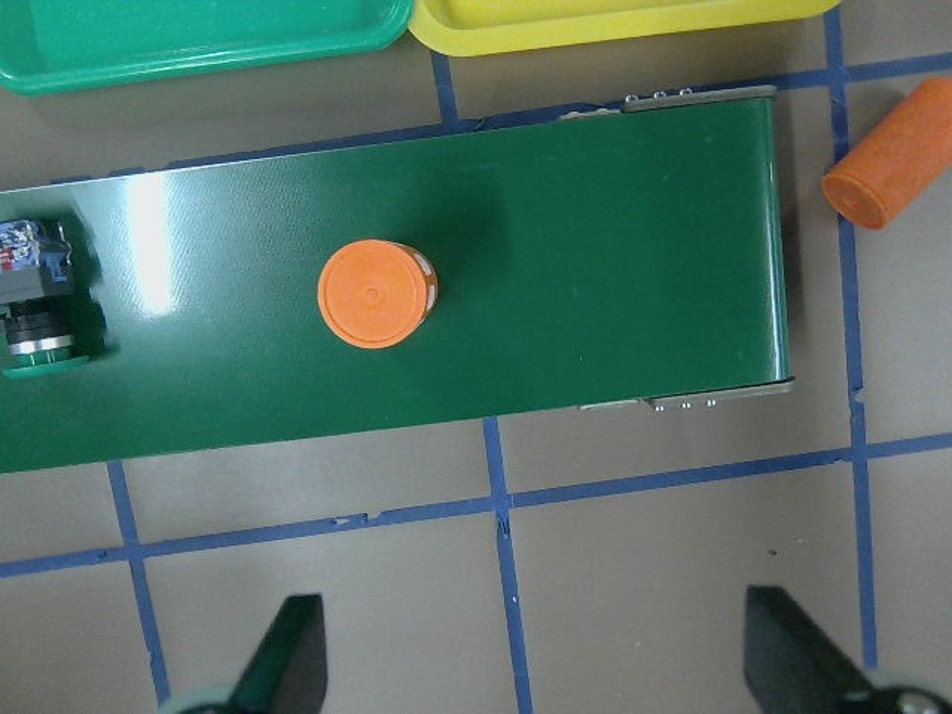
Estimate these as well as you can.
<question>Please tell me how far I should go up or down in the tool frame to center on the orange cylinder located at <378, 283>. [cm]</question>
<answer>Offset is 7.4cm up.</answer>
<question>Along the approach direction, how far must the gripper still advance to reach the orange cylinder located at <378, 283>? [cm]</question>
<answer>Estimated 14.5cm.</answer>
<question>gripper has to go left to reach the orange cylinder located at <378, 283>? (yes/no)</question>
<answer>Yes.</answer>
